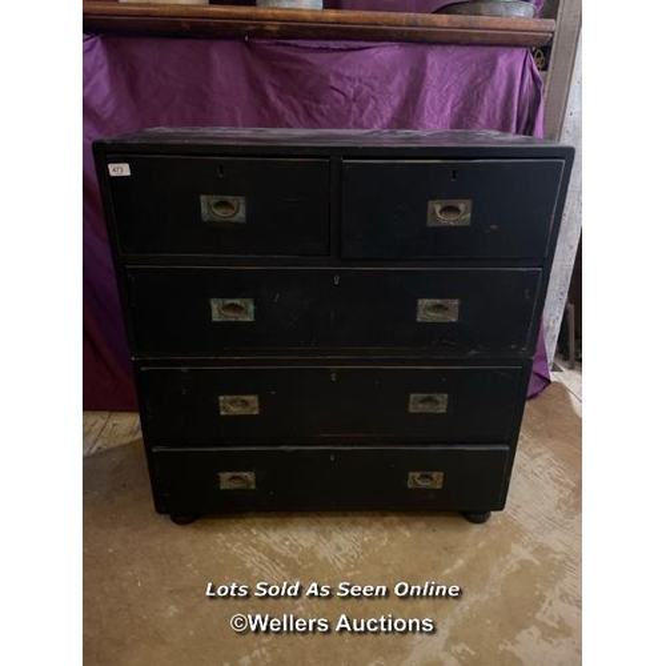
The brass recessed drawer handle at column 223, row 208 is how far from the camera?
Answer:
129.8 cm
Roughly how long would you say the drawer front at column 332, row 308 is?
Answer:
83.1 cm
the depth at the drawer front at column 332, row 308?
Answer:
137.5 cm
